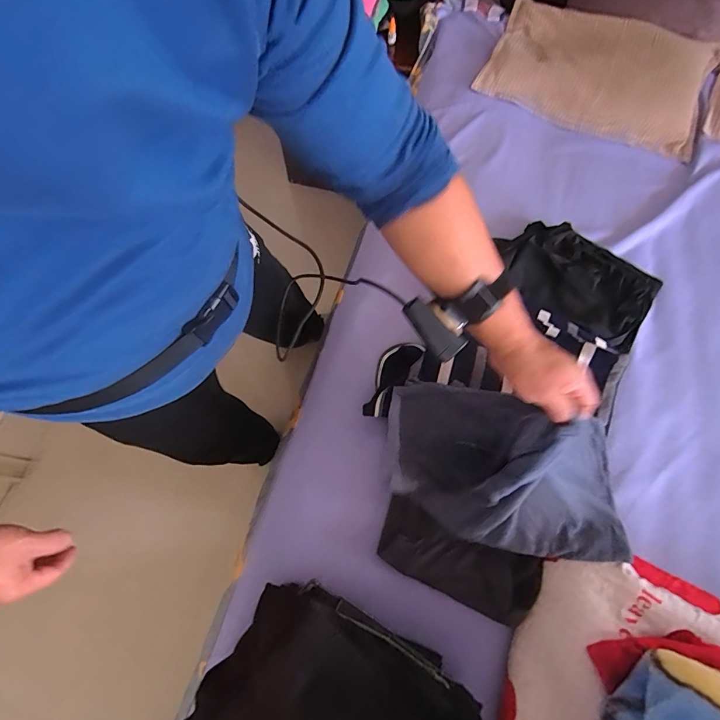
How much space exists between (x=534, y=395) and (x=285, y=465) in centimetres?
46.2

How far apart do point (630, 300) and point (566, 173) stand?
13.76 inches

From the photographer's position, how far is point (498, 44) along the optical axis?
100.5cm

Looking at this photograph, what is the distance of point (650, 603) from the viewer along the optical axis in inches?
19.86

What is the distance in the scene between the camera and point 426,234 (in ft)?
1.225

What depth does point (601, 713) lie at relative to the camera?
474 millimetres

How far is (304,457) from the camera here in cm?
71.6

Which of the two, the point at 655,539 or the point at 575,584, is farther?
the point at 655,539

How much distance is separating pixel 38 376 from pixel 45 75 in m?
0.207

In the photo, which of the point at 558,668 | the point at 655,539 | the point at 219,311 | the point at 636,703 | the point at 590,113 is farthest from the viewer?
the point at 590,113

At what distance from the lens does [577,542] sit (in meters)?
0.531

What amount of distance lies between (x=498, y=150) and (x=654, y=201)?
1.165ft

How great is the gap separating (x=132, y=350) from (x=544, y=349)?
1.208 feet

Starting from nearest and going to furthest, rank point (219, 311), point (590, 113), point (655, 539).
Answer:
point (219, 311)
point (655, 539)
point (590, 113)

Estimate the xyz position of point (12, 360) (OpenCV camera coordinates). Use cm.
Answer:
(-21.8, 0.0, 26.6)

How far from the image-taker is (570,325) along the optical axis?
708 millimetres

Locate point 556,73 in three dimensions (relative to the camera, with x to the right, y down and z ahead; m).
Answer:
(0.461, -0.668, 0.944)

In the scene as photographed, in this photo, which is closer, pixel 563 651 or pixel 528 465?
pixel 528 465

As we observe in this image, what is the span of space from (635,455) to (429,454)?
35.1cm

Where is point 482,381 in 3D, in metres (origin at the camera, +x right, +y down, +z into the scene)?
(0.199, 0.036, 0.663)

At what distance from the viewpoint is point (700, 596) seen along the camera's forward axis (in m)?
0.563

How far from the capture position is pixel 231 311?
0.392 metres
